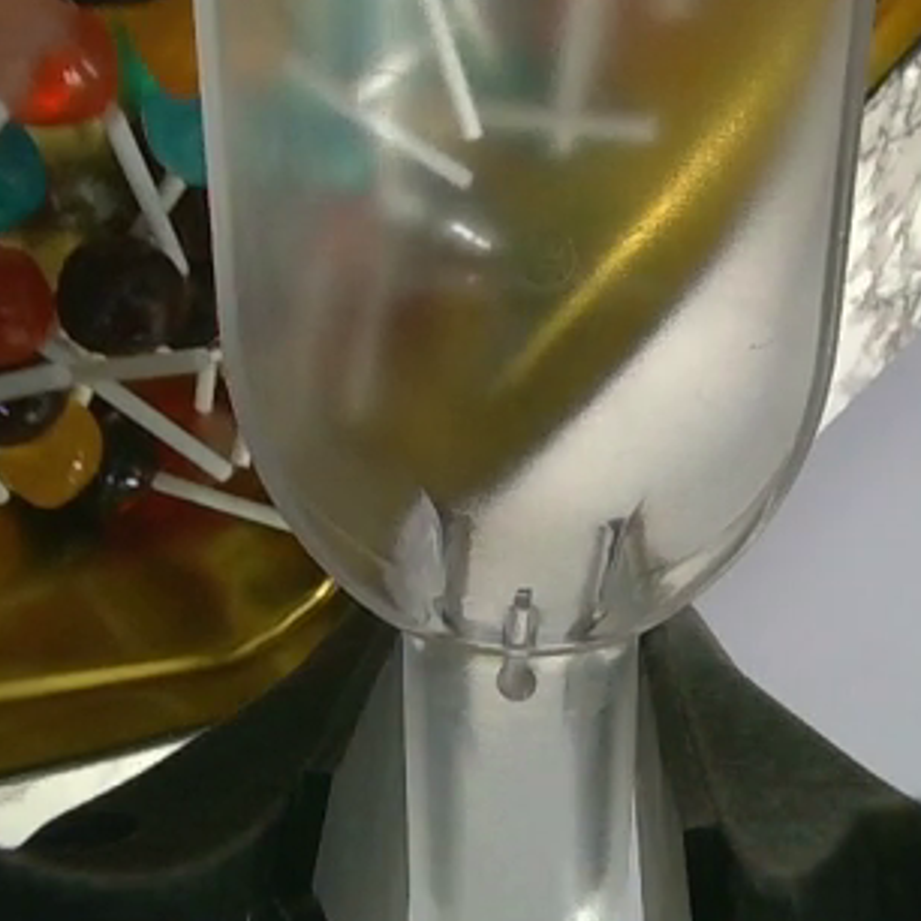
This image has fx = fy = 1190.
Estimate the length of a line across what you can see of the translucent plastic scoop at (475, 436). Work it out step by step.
True size: about 5.7 cm
Endpoints: (248, 436), (808, 436)
Apparent size = 808 - 248 = 560 px
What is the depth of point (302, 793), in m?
0.081
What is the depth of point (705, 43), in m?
0.112
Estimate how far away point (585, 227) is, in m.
0.111
